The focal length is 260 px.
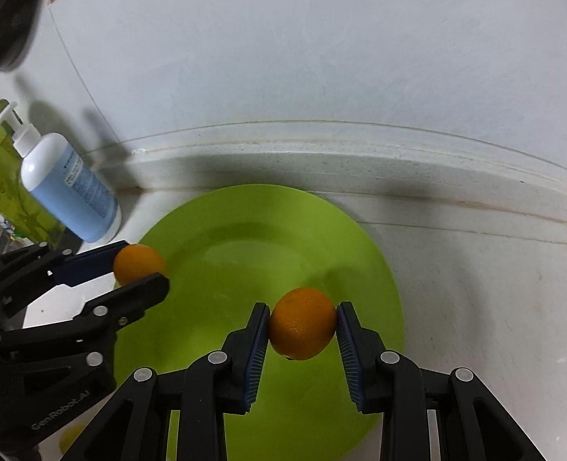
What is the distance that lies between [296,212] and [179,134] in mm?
132

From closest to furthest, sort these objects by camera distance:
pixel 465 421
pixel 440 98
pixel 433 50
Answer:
pixel 465 421 → pixel 433 50 → pixel 440 98

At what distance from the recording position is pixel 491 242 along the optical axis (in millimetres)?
168

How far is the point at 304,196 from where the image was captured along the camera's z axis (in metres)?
0.195

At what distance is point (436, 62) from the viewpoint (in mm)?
112

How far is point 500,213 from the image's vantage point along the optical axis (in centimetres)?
17.9

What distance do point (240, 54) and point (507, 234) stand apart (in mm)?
265

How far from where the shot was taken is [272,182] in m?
0.224

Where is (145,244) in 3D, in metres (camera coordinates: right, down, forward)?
(-0.120, 0.011, 0.200)

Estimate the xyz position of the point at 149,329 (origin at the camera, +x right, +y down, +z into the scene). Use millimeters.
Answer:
(-107, 76, 170)

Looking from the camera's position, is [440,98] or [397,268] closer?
[440,98]

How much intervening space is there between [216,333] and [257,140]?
153mm

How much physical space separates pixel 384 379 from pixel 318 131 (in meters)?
0.171

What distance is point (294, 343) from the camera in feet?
0.326

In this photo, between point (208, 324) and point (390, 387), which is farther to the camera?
point (208, 324)

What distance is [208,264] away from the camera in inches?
7.68

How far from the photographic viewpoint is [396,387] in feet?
0.184

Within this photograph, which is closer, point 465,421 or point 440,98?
point 465,421

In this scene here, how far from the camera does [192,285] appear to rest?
188mm

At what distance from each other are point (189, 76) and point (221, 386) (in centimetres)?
19.2

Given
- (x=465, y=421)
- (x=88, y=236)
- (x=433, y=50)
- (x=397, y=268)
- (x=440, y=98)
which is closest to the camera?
(x=465, y=421)

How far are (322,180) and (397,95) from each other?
0.311 ft

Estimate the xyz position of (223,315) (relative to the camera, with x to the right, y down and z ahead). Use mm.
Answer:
(-44, 60, 172)
